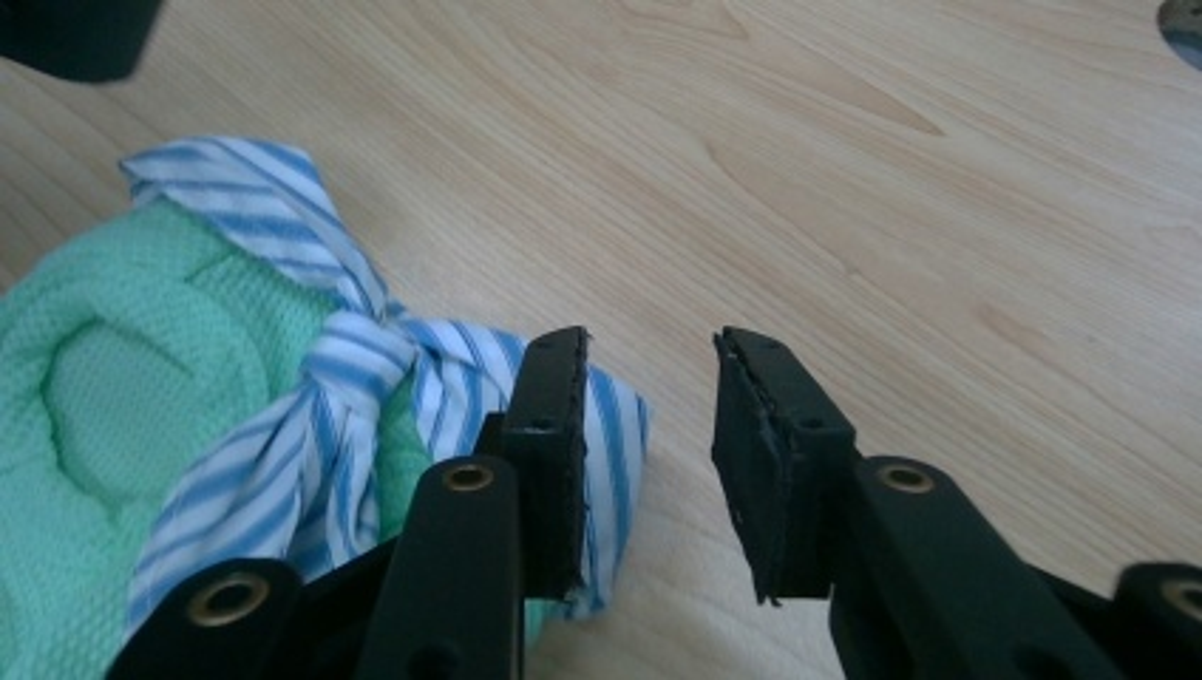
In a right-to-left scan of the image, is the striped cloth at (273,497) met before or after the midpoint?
After.

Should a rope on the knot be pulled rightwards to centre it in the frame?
Yes.

